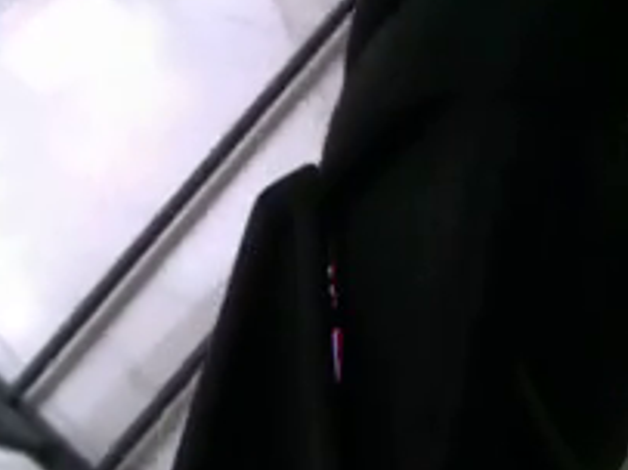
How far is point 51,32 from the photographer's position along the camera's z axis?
1262 millimetres

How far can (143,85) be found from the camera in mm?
1216

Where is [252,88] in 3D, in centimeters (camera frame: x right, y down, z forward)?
(-7.9, -17.3, 119.2)

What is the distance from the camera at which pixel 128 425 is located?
3.550ft

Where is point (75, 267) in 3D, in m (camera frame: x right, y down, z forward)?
(-0.279, 0.038, 1.152)

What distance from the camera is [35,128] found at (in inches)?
48.07

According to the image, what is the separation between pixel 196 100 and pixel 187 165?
0.273ft

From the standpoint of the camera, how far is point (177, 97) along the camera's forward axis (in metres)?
1.20

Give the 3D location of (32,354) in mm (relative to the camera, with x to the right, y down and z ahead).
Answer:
(-323, 135, 1127)

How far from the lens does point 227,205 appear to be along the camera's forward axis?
114.5cm

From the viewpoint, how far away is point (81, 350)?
1118mm

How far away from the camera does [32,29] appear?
49.99 inches

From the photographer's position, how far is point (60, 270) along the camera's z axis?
115.4 centimetres
